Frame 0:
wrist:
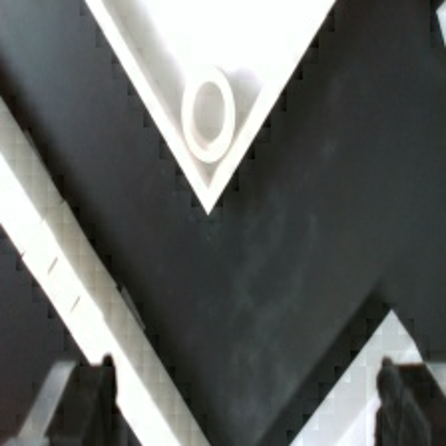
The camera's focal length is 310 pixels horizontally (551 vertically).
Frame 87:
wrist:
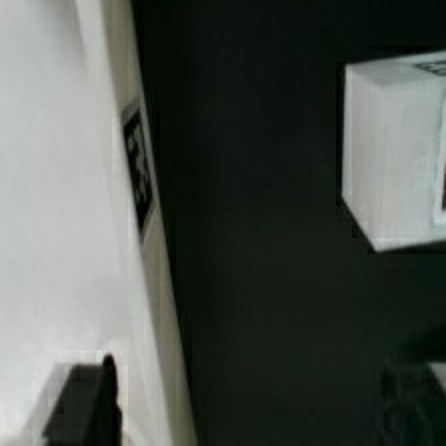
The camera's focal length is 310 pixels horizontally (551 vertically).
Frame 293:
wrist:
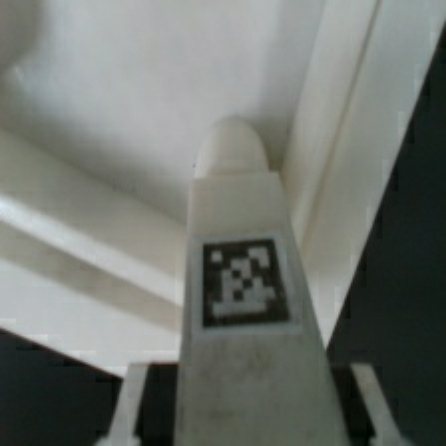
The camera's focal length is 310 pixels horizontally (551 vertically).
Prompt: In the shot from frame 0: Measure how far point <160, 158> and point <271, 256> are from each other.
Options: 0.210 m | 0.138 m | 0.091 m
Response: 0.091 m

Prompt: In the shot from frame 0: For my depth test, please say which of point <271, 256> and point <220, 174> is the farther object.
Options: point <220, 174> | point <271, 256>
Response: point <271, 256>

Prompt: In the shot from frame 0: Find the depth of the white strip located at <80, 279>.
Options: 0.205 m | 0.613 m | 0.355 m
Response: 0.205 m

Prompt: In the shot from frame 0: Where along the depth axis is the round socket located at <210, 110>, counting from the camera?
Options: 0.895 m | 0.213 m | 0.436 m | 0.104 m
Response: 0.213 m

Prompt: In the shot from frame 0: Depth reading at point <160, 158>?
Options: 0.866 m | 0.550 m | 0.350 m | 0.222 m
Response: 0.222 m

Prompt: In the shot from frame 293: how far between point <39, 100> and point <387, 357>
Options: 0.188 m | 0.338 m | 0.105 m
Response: 0.188 m

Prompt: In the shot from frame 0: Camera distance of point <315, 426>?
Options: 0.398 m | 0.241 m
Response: 0.241 m

